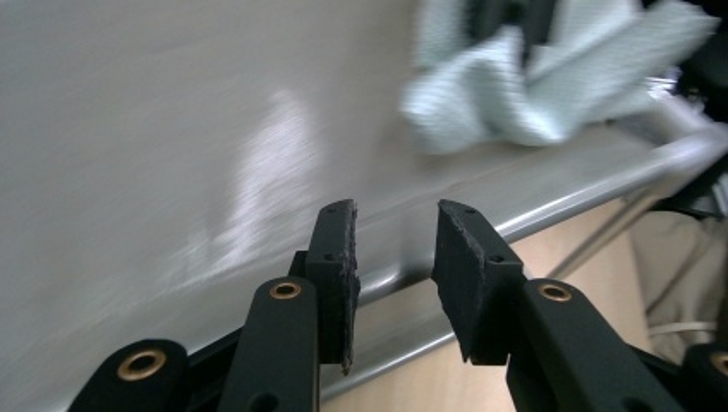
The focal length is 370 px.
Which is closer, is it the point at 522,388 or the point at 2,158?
the point at 522,388

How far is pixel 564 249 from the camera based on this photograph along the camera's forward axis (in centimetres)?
32.6

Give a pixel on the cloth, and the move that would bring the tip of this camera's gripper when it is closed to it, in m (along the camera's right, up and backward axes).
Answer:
[550, 78], offset (0.057, 0.053, -0.019)

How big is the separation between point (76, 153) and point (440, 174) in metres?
0.190

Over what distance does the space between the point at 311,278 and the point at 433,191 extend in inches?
3.85

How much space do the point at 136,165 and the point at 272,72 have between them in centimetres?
9.3

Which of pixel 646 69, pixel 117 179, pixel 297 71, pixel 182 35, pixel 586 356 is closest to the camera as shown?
pixel 586 356

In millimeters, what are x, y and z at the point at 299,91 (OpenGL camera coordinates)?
(-37, 66, -216)

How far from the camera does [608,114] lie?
13.5 centimetres

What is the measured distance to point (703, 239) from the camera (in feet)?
1.342

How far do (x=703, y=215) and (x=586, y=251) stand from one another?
0.259 meters

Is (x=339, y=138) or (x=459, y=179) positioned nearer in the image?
(x=459, y=179)

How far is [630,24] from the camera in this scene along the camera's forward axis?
5.05 inches

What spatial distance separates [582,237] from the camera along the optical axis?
13.03 inches

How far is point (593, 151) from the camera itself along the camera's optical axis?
0.158m

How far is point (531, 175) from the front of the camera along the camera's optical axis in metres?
0.150

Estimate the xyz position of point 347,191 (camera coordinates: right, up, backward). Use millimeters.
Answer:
(-8, 7, -174)

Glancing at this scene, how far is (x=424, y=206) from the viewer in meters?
0.146
